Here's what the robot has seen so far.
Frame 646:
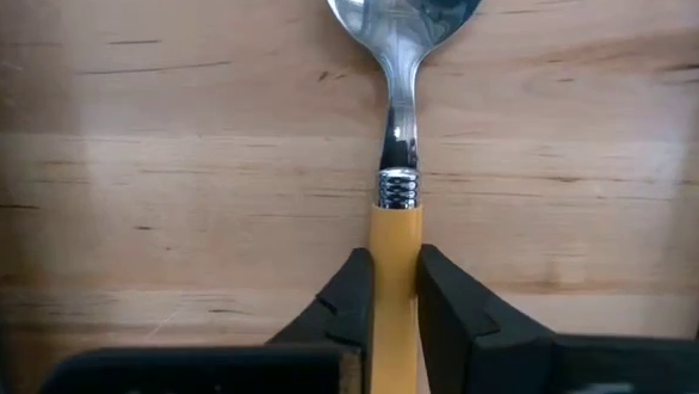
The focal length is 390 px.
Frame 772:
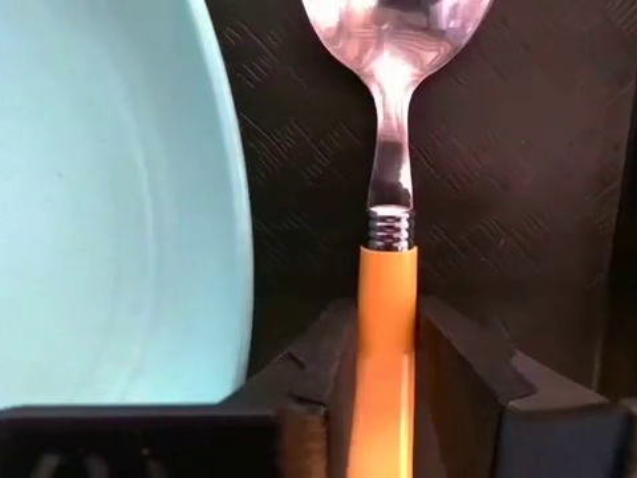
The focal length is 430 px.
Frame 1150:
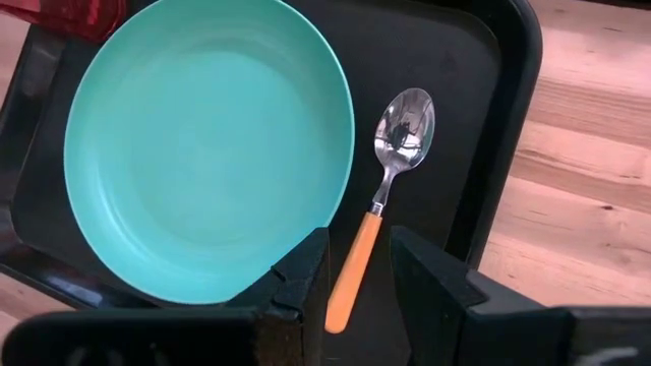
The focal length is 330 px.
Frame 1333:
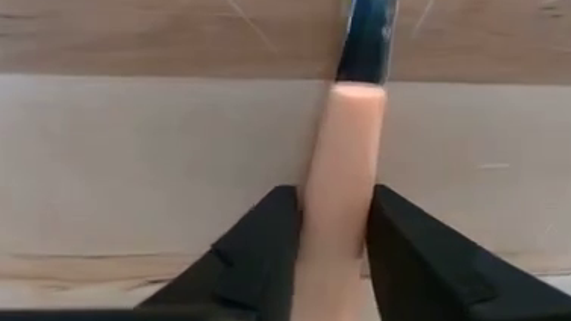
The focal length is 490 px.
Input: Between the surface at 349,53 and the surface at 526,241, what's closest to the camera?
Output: the surface at 349,53
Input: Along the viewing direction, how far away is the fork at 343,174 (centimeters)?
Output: approx. 9.9 cm
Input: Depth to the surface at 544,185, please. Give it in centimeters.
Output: approx. 11.2 cm
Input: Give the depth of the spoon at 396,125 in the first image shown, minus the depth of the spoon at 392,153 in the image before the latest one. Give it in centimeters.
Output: -15.2 cm
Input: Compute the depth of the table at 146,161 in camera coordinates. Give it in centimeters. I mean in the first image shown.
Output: approx. 10.9 cm
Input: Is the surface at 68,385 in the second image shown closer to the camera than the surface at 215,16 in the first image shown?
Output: no
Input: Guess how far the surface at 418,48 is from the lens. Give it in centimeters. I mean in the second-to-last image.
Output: approx. 26.8 cm
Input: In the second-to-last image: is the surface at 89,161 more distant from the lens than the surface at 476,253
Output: yes
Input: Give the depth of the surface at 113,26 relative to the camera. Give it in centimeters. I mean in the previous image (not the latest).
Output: approx. 32.3 cm
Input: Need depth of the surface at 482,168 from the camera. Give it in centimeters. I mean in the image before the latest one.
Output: approx. 24.3 cm
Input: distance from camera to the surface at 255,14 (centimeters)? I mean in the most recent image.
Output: approx. 8.7 cm
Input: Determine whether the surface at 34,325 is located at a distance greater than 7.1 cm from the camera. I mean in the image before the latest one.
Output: no
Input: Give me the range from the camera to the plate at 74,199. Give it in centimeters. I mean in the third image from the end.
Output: approx. 11.0 cm
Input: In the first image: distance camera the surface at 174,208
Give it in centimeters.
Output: approx. 11.2 cm
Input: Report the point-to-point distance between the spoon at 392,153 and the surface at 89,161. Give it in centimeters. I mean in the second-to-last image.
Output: approx. 26.2 cm
